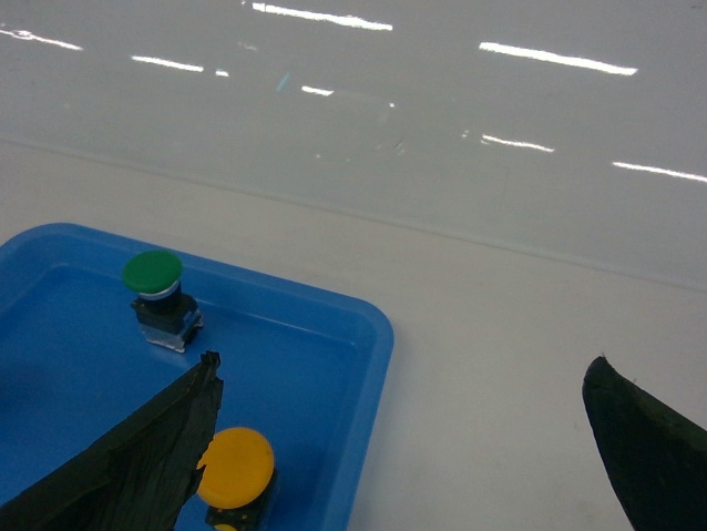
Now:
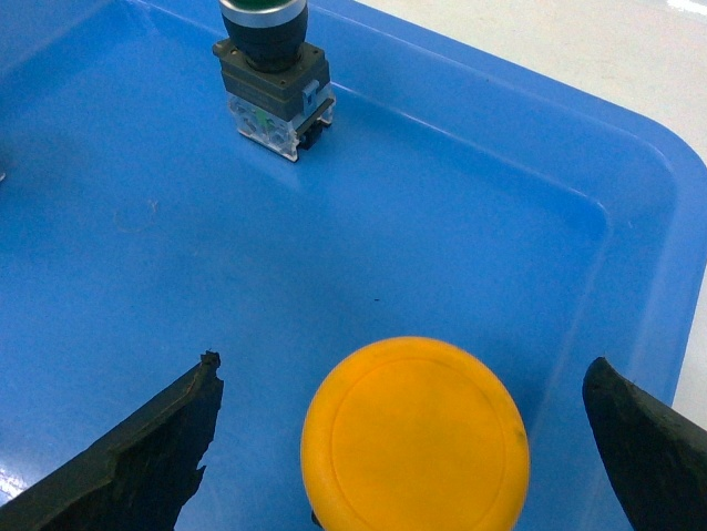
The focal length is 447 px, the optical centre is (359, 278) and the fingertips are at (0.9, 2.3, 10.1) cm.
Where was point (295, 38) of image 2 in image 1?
[175, 298]
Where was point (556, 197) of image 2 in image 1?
[332, 344]
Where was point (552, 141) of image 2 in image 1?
[322, 317]
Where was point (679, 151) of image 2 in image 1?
[375, 312]
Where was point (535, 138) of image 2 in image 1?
[315, 316]
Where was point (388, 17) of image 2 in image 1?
[226, 265]
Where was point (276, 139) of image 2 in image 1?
[170, 342]
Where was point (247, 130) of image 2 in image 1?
[153, 339]
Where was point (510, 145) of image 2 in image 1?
[305, 322]
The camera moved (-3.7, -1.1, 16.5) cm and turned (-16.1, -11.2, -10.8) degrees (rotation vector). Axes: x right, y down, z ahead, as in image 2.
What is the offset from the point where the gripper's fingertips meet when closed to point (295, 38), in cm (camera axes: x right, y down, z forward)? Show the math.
Same point in image 1: (175, 298)
Lens distortion: small
Corrected for the turn = (175, 298) rotated by (16.1, 11.2, 10.8) degrees = (277, 147)
Parallax in y = 147 - 38 = 109 px
Pixels from centre = 147 - 278 = -131 px
Depth = (focal length × move down - pixels from centre × move ahead) / parallax = (447 × (-1.1) - (-131) × 16.5) / 109 = (-491.7 - (-2161.5)) / 109 = 1669.8 / 109 = 15.3 cm
Right of the camera = (x - centre x) × depth / focal length = (295 - 359) × 15.3 / 447 = -2.2 cm
Down from the camera = (y - centre y) × depth / focal length = (38 - 278) × 15.3 / 447 = -8.2 cm
Offset = (right, down, depth) - fingertips = (-2.2, -8.2, 15.3) - (0.9, 2.3, 10.1) = (-3.1, -10.5, 5.2) cm
Between the fingers? no
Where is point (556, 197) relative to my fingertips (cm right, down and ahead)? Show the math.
Same point in image 1: (332, 344)
Lens distortion: small
Corrected for the turn = (332, 344) rotated by (16.1, 11.2, 10.8) degrees = (420, 220)
Parallax in x = 420 - 556 = -136 px
Pixels from centre = 420 - 359 = 61 px
Depth = (focal length × move right - pixels from centre × move ahead) / parallax = (447 × (-3.7) - 61 × 16.5) / (-136) = (-1653.9 - 1006.5) / (-136) = -2660.4 / (-136) = 19.6 cm
Right of the camera = (x - centre x) × depth / focal length = (556 - 359) × 19.6 / 447 = 8.6 cm
Down from the camera = (y - centre y) × depth / focal length = (197 - 278) × 19.6 / 447 = -3.6 cm
Offset = (right, down, depth) - fingertips = (8.6, -3.6, 19.6) - (0.9, 2.3, 10.1) = (7.7, -5.9, 9.5) cm
Between the fingers? no
